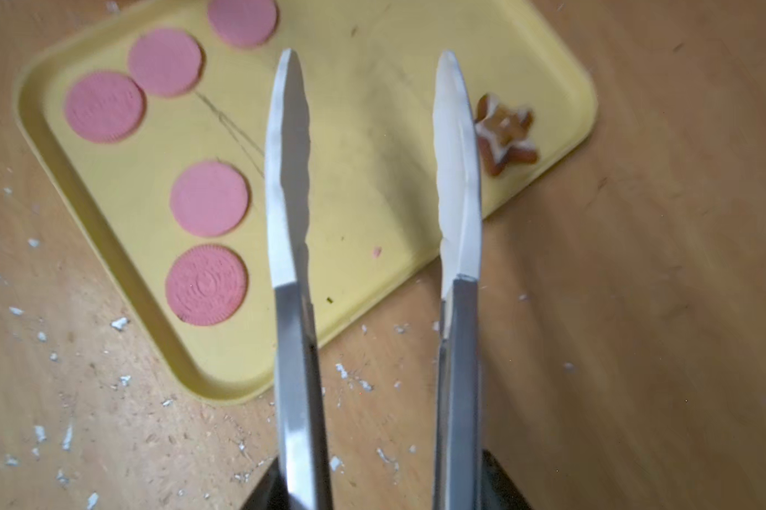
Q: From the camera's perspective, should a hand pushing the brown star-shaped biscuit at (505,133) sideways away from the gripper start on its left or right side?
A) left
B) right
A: A)
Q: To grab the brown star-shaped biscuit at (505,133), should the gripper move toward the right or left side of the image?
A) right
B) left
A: A)
